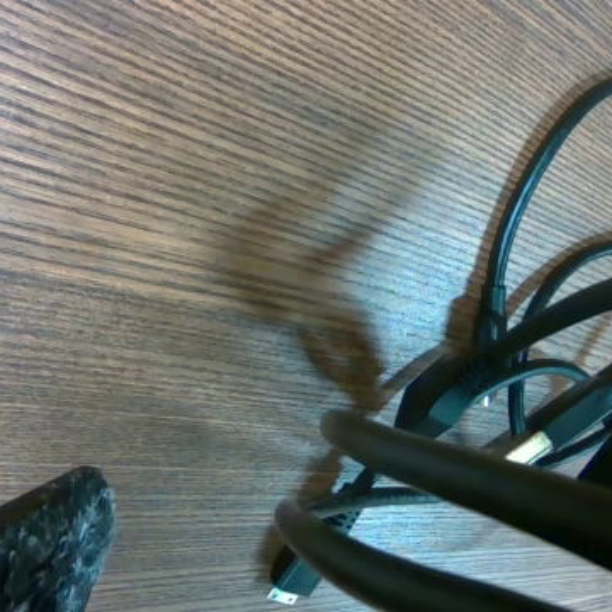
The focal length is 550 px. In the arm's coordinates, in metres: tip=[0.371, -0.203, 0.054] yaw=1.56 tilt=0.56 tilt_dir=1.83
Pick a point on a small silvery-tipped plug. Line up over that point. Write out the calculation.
Small silvery-tipped plug: at (288, 585)
Spot straight below the gripper: (250, 364)
Offset right in the image ≈ 0.007 m
Offset up in the image ≈ -0.078 m
Image right, in the arm's axes = (cos(yaw), sin(yaw)) = (cos(1.56), sin(1.56)) = (0.011, 1.000)
Image up, in the arm's axes = (-sin(yaw), cos(yaw)) = (-1.000, 0.011)
Move = offset right × image right + offset up × image up = 0.007 × (0.011, 1.000) + (-0.078) × (-1.000, 0.011) = (0.078, 0.006) m
Goal = tip + move = (0.371, -0.203) + (0.078, 0.006) = (0.449, -0.197) m
Distance to move = √(0.078² + 0.006²) = 0.078 m
Lined up already (within 0.02 m)? 0.078 ≥ 0.02, so no
